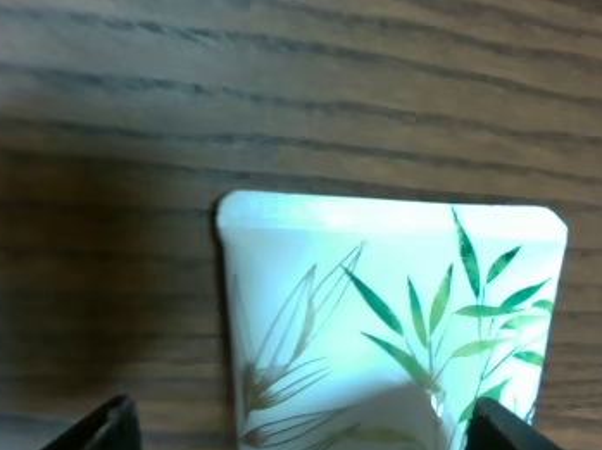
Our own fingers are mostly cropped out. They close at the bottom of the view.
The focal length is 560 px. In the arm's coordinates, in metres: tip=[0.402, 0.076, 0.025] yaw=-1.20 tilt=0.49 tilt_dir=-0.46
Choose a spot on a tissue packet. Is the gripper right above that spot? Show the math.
Tissue packet: pixel (392, 330)
Spot straight below the gripper: (250, 369)
Error right in the image ≈ 0.033 m
Error up in the image ≈ 0.007 m
Image right, in the arm's axes = (cos(yaw), sin(yaw)) = (cos(-1.20), sin(-1.20)) = (0.362, -0.932)
Image up, in the arm's axes = (-sin(yaw), cos(yaw)) = (0.932, 0.362)
Move = error right · image right + error up · image up = 0.033 · (0.362, -0.932) + 0.007 · (0.932, 0.362) = (0.018, -0.028) m
New position = tip + move = (0.402, 0.076) + (0.018, -0.028) = (0.420, 0.048) m
Length of the move = √(0.018² + (-0.028)²) = 0.033 m
Lined up (within 0.02 m)? 0.033 ≥ 0.02, so no
